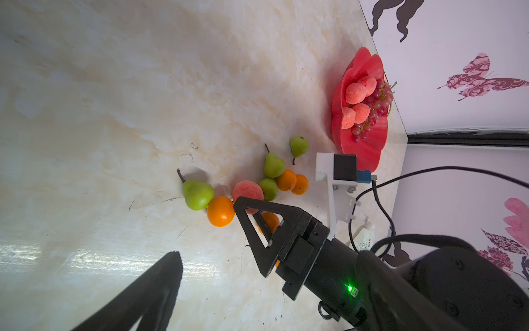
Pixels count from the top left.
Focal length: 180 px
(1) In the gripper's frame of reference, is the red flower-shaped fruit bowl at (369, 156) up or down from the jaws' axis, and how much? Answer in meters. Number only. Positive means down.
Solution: 0.114
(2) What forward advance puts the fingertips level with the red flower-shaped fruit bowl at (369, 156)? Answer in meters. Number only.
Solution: 0.345
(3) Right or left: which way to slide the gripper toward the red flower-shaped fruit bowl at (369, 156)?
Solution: right
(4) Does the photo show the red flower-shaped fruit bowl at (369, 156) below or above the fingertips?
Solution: above
